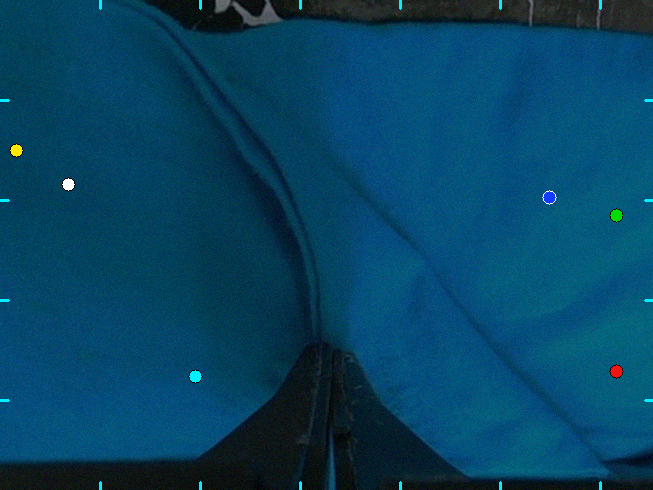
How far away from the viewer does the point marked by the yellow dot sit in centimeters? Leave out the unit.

12.5

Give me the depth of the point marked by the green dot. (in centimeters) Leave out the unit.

15.5

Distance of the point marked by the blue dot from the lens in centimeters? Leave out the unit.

15.1

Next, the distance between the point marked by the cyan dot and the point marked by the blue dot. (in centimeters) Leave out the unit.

9.5

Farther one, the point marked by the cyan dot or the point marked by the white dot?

point marked by the cyan dot

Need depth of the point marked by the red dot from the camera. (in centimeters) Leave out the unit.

17.3

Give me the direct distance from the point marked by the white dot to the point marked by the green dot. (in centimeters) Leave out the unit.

12.7

